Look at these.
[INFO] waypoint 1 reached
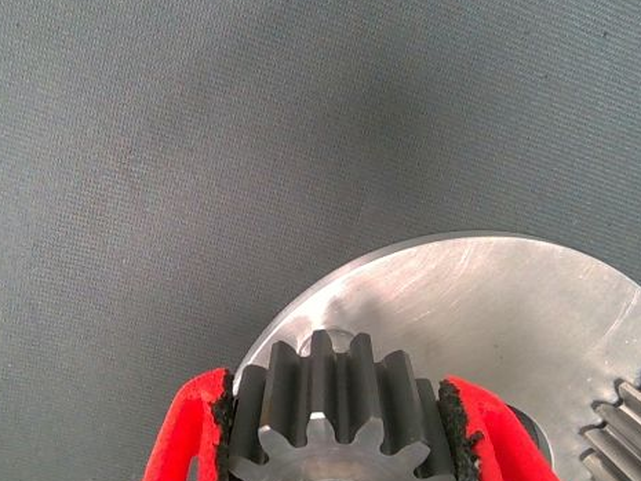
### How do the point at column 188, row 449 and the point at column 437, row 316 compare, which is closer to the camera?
The point at column 188, row 449

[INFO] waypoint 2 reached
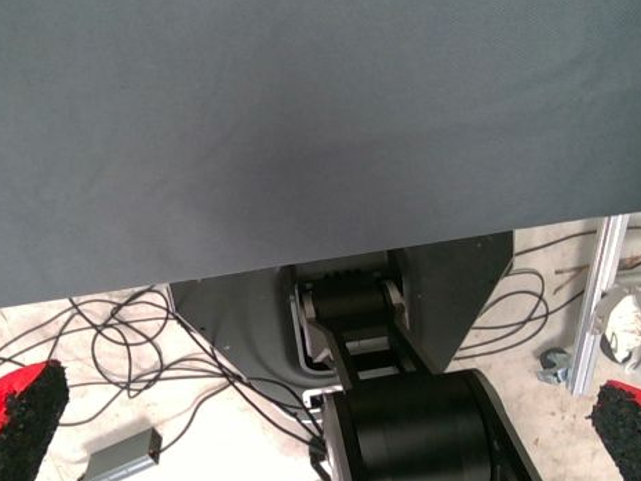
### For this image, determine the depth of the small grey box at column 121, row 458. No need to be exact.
134 cm

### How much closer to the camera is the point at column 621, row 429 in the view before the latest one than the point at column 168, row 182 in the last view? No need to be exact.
11 cm

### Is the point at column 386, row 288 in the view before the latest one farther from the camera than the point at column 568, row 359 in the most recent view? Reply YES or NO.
NO

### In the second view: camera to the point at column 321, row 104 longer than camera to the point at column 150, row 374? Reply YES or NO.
NO

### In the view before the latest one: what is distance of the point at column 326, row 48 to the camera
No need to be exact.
12 cm

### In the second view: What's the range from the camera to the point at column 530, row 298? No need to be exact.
137 cm

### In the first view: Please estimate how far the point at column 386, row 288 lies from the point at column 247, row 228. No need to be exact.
4 cm

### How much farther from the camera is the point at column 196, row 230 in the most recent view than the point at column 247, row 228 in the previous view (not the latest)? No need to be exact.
13 cm

